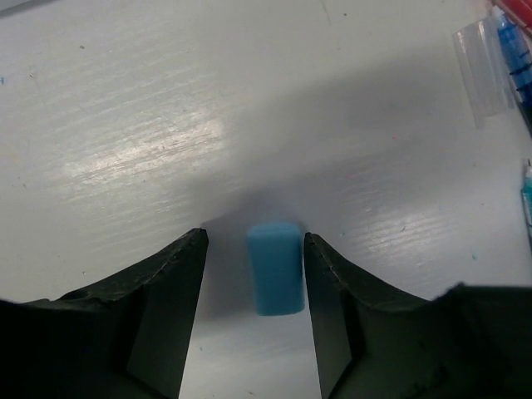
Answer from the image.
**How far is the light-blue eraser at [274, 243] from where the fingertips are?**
1.1 cm

